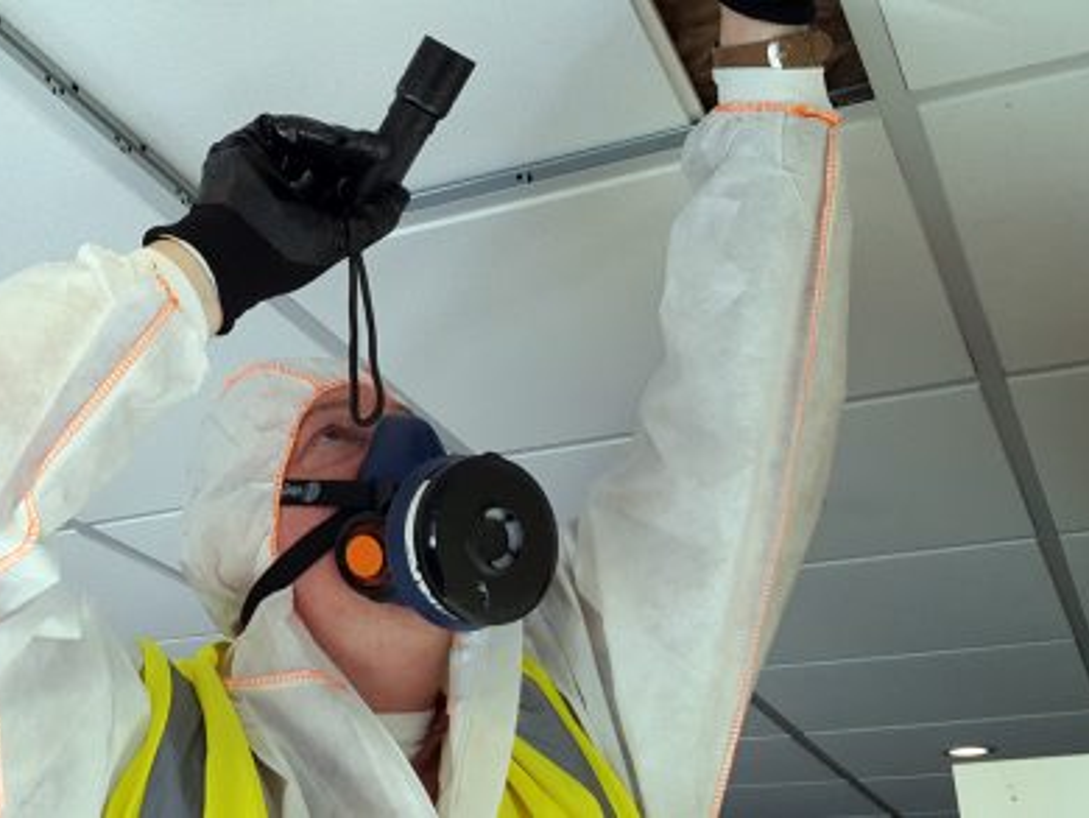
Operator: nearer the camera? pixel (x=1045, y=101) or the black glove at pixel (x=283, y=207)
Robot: black glove at pixel (x=283, y=207)
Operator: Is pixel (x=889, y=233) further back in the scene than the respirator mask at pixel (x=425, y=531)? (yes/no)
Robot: yes
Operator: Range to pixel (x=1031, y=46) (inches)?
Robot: 52.0
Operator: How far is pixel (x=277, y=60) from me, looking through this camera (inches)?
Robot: 53.4
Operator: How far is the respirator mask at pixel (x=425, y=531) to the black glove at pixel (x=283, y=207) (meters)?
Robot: 0.194
